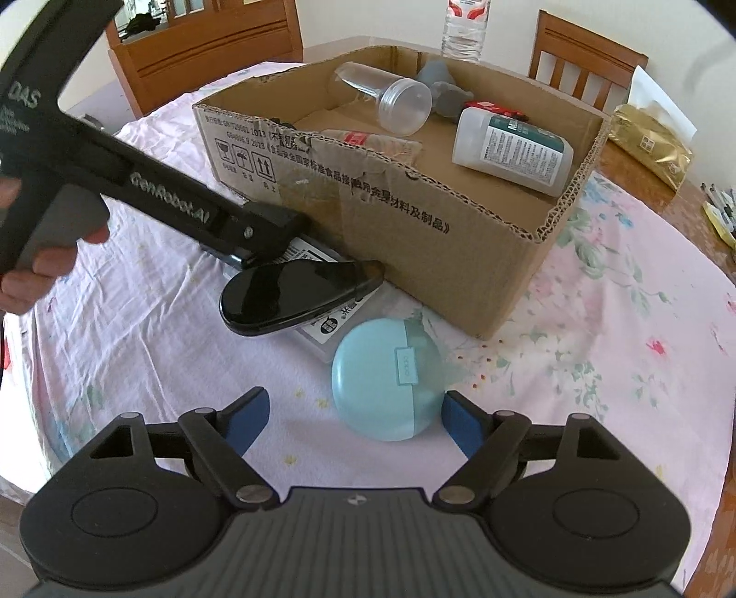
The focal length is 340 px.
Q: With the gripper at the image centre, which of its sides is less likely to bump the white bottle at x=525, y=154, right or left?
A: left
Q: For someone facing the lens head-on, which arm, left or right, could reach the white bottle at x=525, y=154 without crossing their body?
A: left
